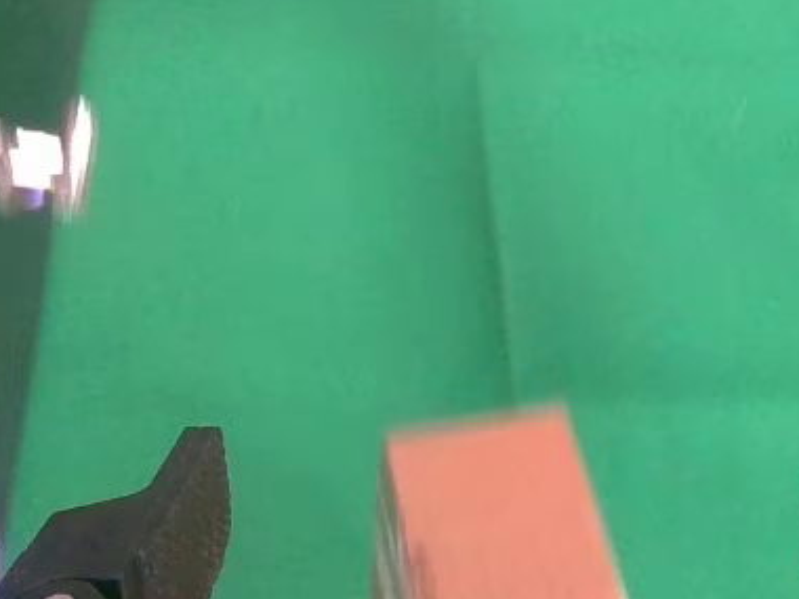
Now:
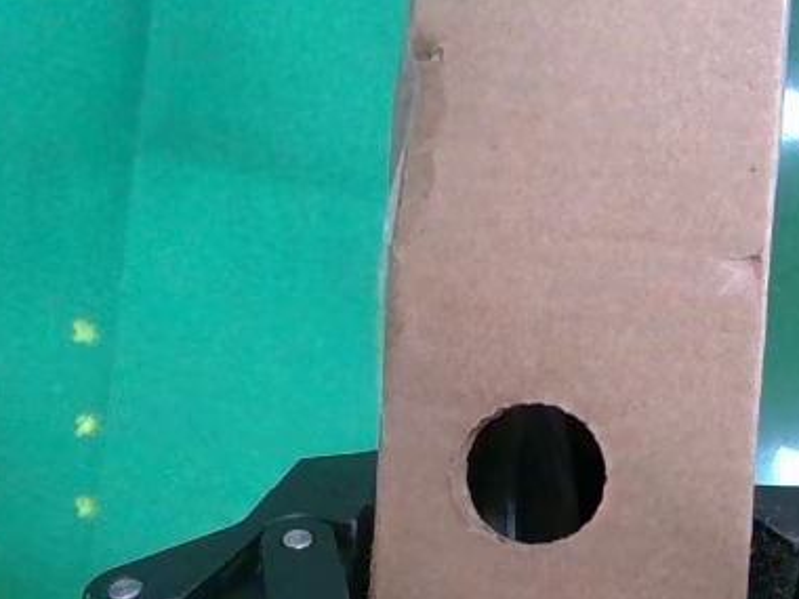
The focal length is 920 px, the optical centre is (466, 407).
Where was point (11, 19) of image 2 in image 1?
[359, 307]
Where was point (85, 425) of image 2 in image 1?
out of view
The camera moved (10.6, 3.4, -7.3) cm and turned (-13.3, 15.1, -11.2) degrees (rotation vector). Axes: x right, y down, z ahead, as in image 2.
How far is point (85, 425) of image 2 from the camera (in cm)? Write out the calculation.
Same point in image 1: out of view, so can't triangulate
Estimated depth ≈ 54.9 cm
